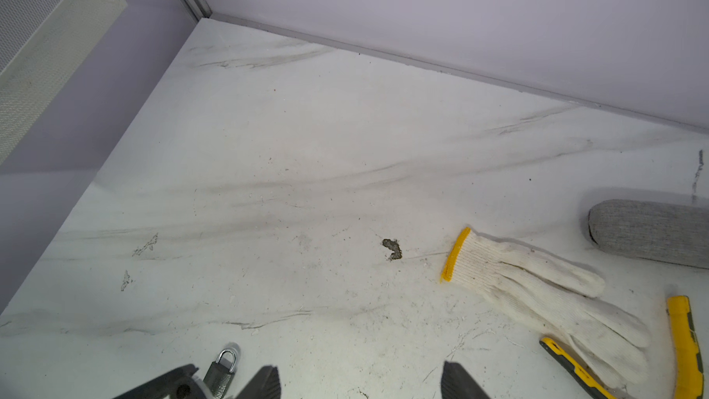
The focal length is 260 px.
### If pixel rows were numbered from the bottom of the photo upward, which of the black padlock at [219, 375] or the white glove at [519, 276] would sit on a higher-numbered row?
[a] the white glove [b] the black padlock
[a]

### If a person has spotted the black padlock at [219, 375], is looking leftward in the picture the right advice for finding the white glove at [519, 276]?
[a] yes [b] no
[b]

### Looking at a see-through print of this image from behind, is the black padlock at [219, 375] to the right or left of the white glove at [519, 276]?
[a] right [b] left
[a]

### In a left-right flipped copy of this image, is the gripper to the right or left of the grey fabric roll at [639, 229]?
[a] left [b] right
[b]

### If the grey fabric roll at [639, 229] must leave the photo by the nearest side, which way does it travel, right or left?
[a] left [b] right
[b]

